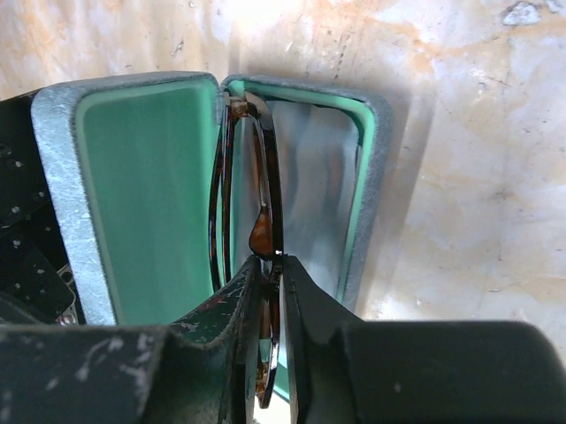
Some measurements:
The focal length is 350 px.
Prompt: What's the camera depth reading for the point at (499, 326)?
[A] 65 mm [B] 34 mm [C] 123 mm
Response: B

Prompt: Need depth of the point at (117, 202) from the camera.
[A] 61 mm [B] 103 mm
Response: B

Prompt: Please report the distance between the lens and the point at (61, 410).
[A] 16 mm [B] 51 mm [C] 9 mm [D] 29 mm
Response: D

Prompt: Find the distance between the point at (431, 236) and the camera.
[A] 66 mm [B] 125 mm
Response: B

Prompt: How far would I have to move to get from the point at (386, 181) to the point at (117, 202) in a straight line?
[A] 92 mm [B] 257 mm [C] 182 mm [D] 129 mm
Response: A

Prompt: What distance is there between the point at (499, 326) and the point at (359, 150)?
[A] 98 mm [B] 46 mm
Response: A

